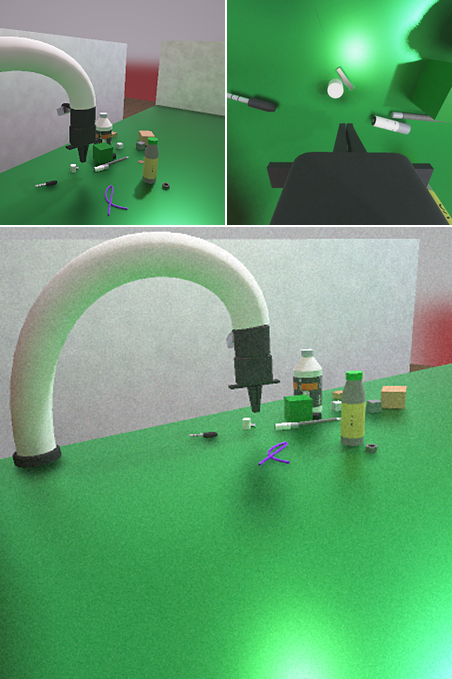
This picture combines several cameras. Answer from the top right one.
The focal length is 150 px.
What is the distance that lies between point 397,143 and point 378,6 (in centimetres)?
17.6

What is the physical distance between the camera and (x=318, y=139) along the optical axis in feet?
0.704

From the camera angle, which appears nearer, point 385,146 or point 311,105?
point 311,105

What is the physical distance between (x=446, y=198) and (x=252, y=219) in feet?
1.246

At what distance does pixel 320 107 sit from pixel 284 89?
0.164ft

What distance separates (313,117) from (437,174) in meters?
0.229

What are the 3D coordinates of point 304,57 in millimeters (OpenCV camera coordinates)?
(-40, -63, 167)

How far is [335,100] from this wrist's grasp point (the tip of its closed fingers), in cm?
4.9

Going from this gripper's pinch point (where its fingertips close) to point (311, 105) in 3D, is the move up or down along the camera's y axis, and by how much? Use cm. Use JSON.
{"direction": "up", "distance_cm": 2.7}

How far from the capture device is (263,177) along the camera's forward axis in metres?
0.245

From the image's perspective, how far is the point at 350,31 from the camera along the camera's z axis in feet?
0.515

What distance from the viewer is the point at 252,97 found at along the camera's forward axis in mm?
186

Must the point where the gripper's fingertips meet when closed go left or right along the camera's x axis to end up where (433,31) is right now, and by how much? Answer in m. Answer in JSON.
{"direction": "right", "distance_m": 0.094}

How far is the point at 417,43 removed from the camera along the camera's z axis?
16.3cm

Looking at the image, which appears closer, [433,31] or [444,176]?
[433,31]

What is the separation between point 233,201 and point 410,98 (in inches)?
13.78

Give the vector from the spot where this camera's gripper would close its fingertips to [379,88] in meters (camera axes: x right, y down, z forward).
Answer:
(0.043, -0.049, 0.028)

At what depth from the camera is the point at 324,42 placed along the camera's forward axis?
0.161 metres

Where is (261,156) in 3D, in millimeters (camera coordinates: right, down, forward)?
(-121, 69, 227)

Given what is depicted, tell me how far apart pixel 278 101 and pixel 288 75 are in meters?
0.039

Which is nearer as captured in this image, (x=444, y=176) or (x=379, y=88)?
(x=379, y=88)

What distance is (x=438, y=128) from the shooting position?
210mm

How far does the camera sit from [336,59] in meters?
0.168

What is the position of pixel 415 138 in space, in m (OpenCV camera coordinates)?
(0.112, 0.039, 0.217)

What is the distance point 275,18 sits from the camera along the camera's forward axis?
150mm

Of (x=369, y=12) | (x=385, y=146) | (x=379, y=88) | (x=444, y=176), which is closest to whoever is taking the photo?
(x=369, y=12)

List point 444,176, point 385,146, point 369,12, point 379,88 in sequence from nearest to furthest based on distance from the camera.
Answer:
point 369,12
point 379,88
point 385,146
point 444,176
